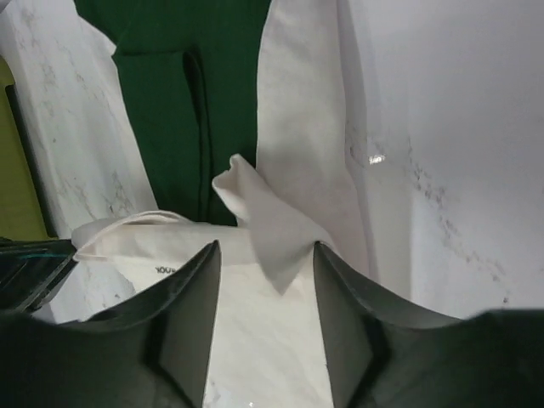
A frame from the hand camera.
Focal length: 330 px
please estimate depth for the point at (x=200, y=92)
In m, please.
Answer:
0.238 m
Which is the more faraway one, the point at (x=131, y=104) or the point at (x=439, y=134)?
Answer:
the point at (x=131, y=104)
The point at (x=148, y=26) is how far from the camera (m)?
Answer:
0.253 m
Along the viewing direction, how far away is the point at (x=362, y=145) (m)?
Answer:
0.186 m
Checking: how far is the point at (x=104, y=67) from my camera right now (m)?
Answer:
0.322 m
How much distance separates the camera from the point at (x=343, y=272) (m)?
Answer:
0.107 m
